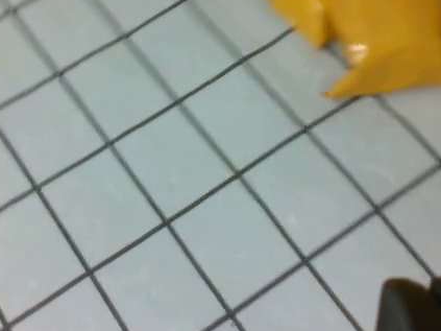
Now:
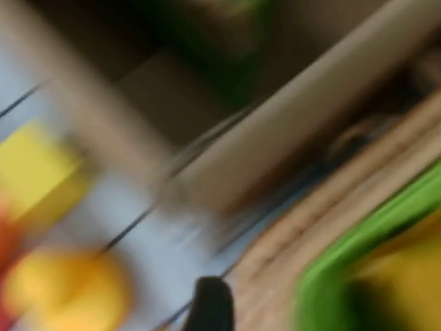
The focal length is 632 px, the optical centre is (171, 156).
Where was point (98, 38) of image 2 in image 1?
out of view
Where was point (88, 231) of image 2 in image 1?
out of view
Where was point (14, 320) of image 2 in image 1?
out of view
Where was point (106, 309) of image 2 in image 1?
out of view
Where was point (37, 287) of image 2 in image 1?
out of view
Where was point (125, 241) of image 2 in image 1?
out of view
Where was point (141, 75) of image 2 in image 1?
out of view
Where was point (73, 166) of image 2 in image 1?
out of view
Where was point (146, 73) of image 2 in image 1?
out of view
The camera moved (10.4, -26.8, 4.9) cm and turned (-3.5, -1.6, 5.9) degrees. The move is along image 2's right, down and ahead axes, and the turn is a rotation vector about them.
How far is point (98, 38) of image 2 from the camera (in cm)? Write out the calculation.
In image 1: out of view, so can't triangulate
Estimated depth ≈ 35.4 cm
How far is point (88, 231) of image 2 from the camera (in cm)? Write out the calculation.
In image 1: out of view, so can't triangulate
Estimated depth ≈ 32.2 cm
